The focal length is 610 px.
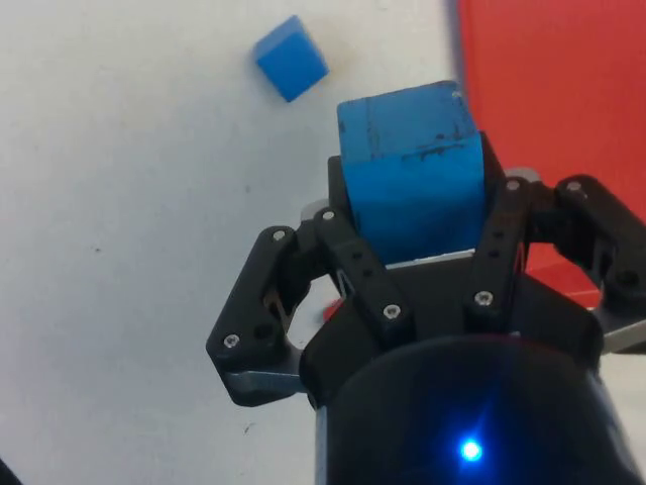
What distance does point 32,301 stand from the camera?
0.455 m

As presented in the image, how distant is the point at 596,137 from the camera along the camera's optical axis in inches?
15.57

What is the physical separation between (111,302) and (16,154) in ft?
0.416

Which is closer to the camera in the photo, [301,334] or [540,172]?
[540,172]

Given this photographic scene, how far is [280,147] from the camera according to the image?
390 millimetres

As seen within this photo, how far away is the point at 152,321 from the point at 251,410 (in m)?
0.128

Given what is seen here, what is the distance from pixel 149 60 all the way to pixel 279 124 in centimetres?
8.3

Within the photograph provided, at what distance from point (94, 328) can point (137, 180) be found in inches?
5.50

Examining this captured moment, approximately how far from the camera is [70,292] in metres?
0.451

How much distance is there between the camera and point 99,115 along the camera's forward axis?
0.374 m

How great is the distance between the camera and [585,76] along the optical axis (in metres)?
0.371

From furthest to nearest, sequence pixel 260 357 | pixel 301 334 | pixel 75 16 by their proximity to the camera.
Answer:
pixel 301 334 → pixel 75 16 → pixel 260 357

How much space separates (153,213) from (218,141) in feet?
0.232

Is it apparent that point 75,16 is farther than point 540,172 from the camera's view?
No

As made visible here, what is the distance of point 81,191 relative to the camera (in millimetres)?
403

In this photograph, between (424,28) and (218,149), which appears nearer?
(424,28)

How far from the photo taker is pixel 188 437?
555 mm

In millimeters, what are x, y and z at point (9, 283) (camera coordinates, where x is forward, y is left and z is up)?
(444, 226, -22)

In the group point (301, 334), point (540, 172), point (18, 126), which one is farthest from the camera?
point (301, 334)

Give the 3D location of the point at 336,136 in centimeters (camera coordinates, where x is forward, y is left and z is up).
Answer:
(38.8, -0.7, 7.4)

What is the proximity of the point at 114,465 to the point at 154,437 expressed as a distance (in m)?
0.057

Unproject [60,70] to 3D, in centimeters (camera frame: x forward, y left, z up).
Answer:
(35.7, 15.3, 10.5)

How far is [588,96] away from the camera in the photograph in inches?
14.89
